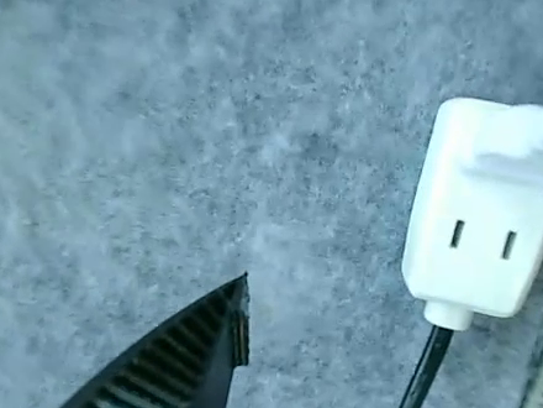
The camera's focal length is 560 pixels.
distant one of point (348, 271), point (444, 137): point (348, 271)
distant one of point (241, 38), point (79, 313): point (79, 313)
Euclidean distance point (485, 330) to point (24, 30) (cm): 15.5
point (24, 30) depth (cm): 15.9
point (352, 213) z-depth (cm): 15.5
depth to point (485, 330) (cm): 15.8
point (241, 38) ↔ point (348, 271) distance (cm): 7.1
